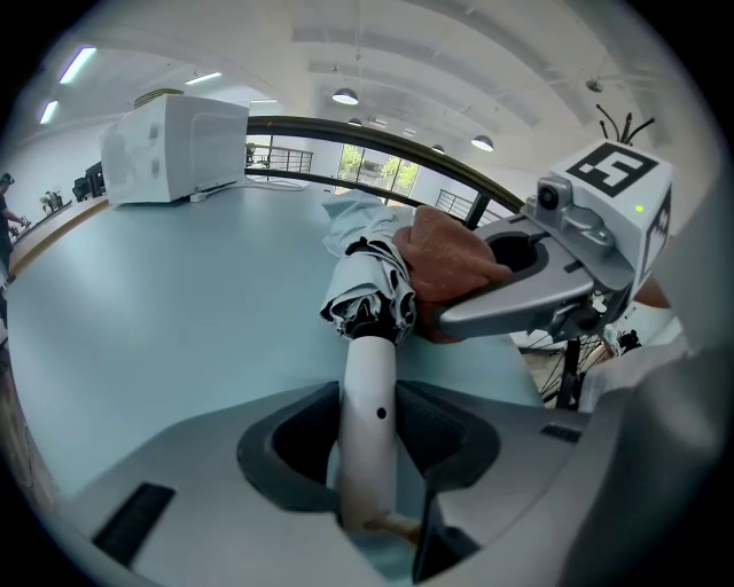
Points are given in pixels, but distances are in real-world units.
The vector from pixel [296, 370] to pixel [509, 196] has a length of 41.7 inches.
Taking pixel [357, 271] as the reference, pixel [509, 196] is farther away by 20.5 inches.
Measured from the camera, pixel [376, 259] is 4.6 inches away.
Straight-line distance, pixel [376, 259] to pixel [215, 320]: 5.5 inches.
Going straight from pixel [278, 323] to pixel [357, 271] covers 3.2 inches.
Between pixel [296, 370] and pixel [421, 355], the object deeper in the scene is pixel [421, 355].
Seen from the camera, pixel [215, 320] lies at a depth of 4.6 inches.
